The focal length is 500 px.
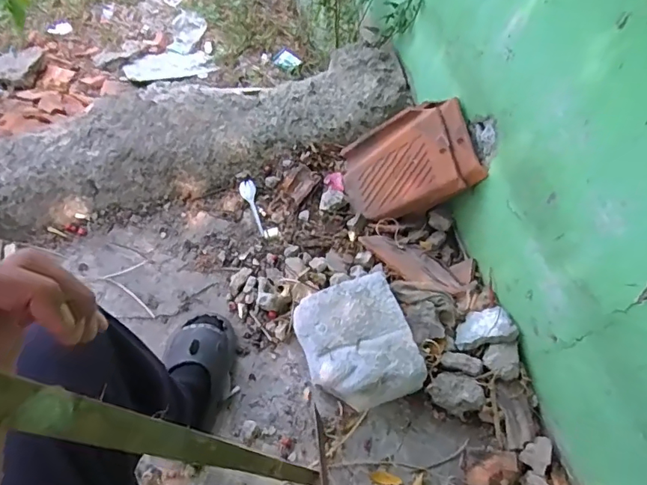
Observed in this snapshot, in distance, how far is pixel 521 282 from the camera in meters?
0.937

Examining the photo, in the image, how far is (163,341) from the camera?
1007 mm

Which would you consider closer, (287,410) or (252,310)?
(287,410)

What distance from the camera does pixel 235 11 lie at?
210.9cm

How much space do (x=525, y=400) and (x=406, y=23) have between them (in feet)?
2.862

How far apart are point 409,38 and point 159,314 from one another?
0.874 meters

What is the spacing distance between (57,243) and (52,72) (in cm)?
121.9

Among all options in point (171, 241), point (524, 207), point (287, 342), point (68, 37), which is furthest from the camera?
point (68, 37)

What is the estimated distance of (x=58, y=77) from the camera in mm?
1945

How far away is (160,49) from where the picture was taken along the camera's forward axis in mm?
2184

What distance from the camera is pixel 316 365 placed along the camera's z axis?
3.013 ft

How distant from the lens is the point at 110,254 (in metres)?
1.113

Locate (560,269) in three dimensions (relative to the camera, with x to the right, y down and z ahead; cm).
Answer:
(38.8, 4.5, 82.4)

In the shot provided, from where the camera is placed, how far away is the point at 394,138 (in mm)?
1096

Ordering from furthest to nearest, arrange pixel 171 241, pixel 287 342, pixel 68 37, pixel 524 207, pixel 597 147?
1. pixel 68 37
2. pixel 171 241
3. pixel 287 342
4. pixel 524 207
5. pixel 597 147

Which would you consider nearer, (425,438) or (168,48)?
(425,438)

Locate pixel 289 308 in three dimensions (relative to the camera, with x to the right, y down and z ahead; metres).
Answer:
(-0.072, 0.139, 1.040)

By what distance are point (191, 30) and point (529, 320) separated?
6.510ft

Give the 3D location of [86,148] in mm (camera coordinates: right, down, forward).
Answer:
(-552, -219, 1149)

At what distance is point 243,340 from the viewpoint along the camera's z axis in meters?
1.027

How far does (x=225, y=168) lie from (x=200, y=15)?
1.374 m

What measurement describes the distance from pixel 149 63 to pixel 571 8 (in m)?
1.797

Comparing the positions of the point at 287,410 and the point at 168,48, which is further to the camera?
the point at 168,48
